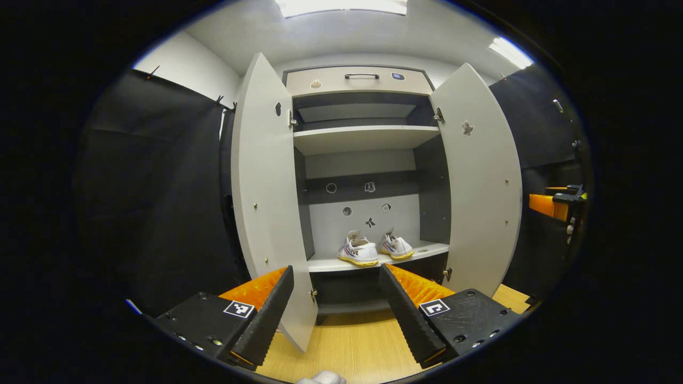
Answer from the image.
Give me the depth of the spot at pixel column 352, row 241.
Approximately 0.52 m.

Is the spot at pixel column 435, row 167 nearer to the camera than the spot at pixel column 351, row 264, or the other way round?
The spot at pixel column 351, row 264.

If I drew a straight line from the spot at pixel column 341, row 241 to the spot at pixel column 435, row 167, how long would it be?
Approximately 0.51 m.

